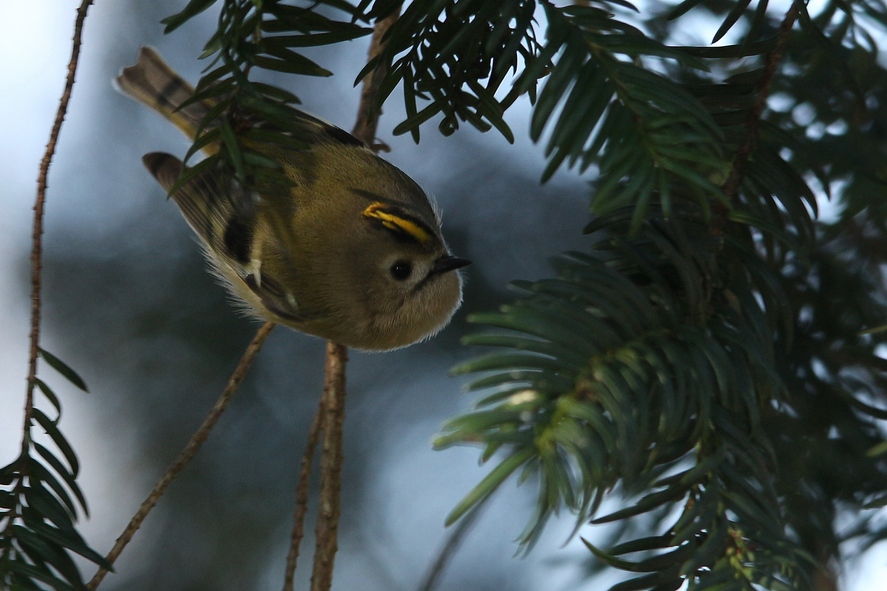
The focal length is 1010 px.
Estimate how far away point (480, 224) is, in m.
0.23
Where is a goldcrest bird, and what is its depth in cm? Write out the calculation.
Position in the image: (313, 230)
Opposite edges: (116, 81), (446, 320)
Size in the image = sqrt((446 - 116)^2 + (320 - 81)^2) = 407 px
Real size: about 8.2 cm
Depth = focal length * real size / size in the image = 1010 * 8.2 / 407 = 20.3 cm
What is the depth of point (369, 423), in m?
0.23
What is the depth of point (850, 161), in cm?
14.6
